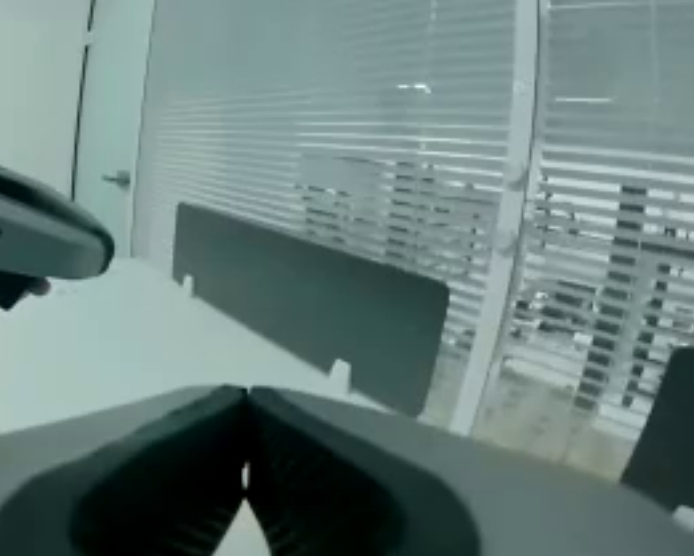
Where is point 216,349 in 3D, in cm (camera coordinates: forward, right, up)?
(79.6, -25.8, -15.3)

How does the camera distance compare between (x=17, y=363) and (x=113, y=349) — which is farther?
(x=113, y=349)

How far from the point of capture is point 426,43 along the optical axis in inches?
23.60

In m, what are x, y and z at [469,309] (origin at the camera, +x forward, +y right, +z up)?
(0.628, 0.185, -0.051)

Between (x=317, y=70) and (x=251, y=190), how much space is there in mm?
313

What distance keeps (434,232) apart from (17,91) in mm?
2258

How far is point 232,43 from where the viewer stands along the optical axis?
87.2cm

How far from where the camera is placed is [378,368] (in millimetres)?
714

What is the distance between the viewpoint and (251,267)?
2.882ft

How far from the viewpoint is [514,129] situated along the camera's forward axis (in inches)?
21.49

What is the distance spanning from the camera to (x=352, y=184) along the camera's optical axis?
2.385 feet

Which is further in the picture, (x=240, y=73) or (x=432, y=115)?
(x=240, y=73)

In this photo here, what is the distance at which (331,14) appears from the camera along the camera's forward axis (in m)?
0.692

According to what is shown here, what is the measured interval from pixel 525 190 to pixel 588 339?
218 millimetres

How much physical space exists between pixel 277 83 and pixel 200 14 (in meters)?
0.438

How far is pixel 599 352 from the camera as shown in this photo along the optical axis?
53.0 cm

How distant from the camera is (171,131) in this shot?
1078 mm

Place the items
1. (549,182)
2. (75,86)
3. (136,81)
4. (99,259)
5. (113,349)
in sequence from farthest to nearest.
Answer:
(75,86) → (136,81) → (113,349) → (549,182) → (99,259)

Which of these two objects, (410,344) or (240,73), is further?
(240,73)

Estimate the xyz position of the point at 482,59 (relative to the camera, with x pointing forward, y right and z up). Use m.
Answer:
(0.556, 0.220, 0.317)

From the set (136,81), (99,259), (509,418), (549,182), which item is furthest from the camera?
(136,81)

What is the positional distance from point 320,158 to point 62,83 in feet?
6.425

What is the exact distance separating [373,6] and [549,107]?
1.193 feet
